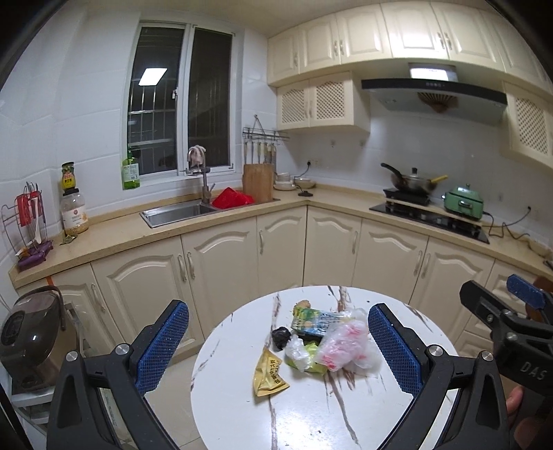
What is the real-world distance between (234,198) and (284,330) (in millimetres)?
1096

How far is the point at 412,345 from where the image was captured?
0.07 metres

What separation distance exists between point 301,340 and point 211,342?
0.597 ft

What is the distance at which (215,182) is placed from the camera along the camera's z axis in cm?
167.5

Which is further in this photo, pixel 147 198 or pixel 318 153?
pixel 318 153

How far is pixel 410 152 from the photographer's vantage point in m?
1.36

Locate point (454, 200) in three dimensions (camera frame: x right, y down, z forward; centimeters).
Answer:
(94.3, -23.1, 86.8)

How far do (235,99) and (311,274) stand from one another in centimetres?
161.6

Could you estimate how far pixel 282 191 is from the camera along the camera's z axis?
1.82m

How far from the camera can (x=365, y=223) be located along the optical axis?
1228 millimetres

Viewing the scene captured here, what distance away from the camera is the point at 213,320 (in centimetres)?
124.0

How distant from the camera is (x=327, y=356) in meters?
0.32

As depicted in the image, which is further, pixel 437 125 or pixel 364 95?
pixel 364 95

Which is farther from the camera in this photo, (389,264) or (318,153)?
(318,153)

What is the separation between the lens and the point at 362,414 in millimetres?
241

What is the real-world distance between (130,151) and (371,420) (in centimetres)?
178.1

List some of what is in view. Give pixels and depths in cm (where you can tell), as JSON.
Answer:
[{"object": "yellow snack wrapper", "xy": [269, 373], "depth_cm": 32.1}, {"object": "pan", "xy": [410, 182], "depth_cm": 109.7}, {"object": "round white marble table", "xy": [311, 408], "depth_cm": 26.2}, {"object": "sink", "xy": [176, 212], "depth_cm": 120.3}, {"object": "rice cooker", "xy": [29, 336]}, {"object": "black scrap", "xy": [281, 336], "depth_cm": 38.6}]

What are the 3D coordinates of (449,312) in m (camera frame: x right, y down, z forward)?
(0.986, 0.398, 0.919)
